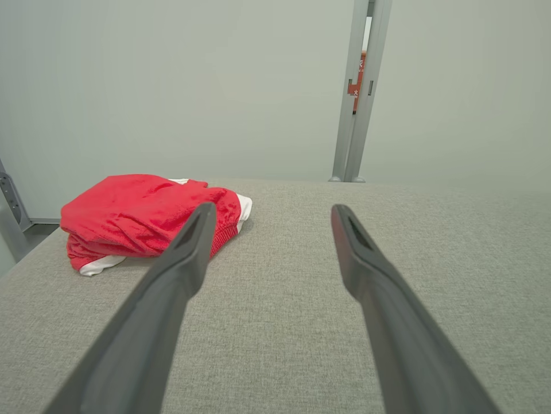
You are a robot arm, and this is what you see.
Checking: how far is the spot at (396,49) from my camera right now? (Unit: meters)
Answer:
About 0.646 meters.
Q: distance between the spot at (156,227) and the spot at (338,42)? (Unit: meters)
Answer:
About 0.605 meters.
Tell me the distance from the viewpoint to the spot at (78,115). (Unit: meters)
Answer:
About 0.713 meters.
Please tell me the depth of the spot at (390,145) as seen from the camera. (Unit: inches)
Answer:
About 30.1 inches.
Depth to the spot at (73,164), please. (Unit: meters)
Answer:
About 0.782 meters.
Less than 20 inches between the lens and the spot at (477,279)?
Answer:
Yes.
